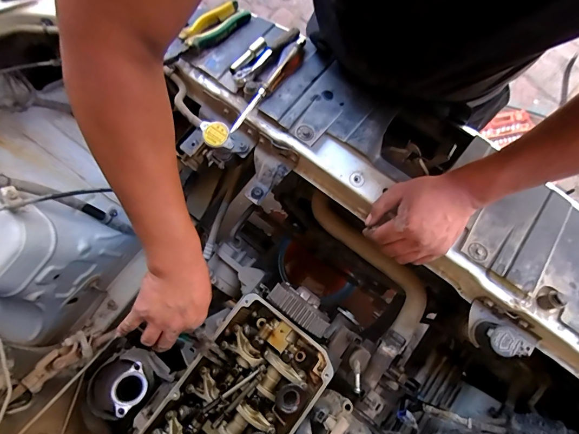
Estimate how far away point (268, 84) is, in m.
0.49
